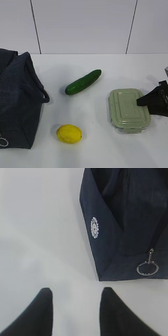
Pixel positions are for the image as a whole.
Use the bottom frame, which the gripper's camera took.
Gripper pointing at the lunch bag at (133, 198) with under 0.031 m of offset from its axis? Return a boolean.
false
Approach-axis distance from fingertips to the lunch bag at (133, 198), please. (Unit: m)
0.158 m
